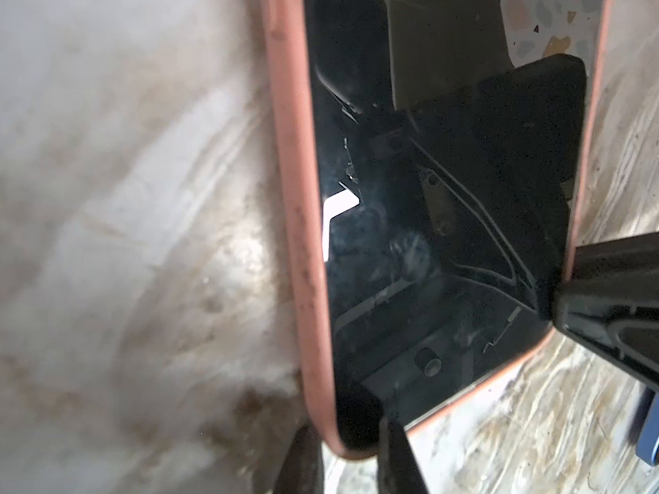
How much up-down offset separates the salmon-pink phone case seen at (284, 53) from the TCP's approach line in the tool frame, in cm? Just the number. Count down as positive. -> -7.6
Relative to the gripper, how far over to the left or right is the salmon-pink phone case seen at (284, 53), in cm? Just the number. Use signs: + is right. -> -0.9
